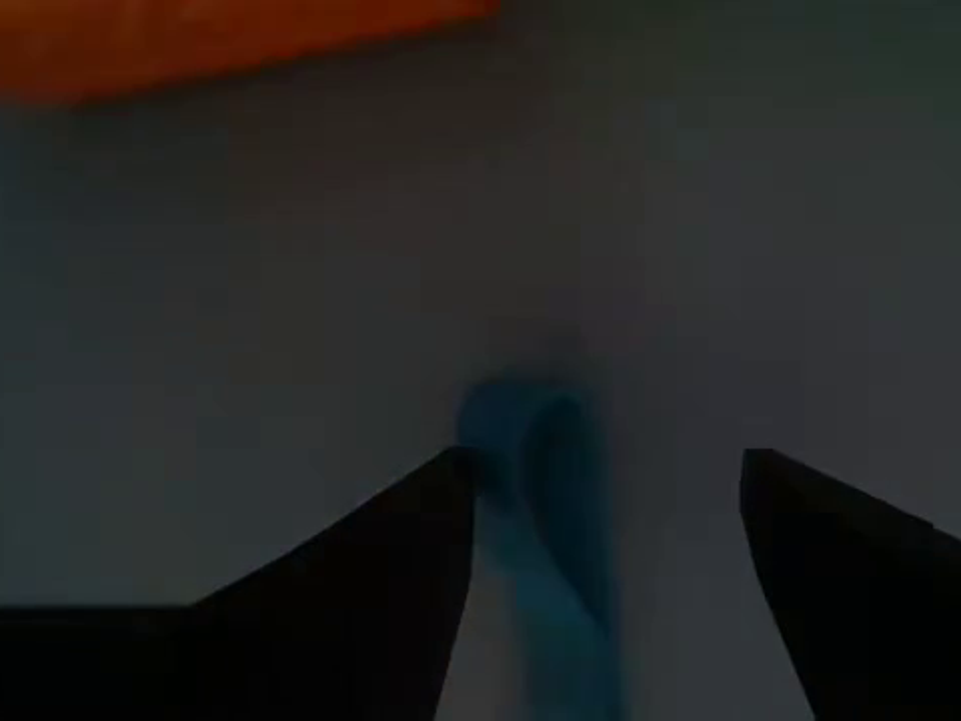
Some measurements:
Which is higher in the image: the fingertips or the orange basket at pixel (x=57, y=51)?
The orange basket at pixel (x=57, y=51).

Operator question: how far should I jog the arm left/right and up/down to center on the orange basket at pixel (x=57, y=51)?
90 mm to the left, then 66 mm up.

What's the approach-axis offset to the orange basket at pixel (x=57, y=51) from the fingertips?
19 mm.

